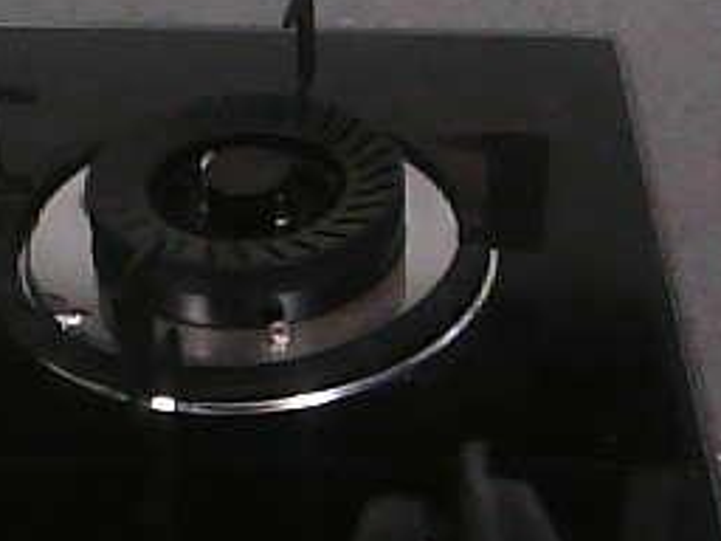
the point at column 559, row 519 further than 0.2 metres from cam Yep.
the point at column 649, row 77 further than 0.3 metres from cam Yep.
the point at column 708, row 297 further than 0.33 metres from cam Yep.
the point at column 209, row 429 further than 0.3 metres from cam Yep.
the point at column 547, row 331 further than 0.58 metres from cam Nope.
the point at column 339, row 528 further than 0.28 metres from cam Yep.
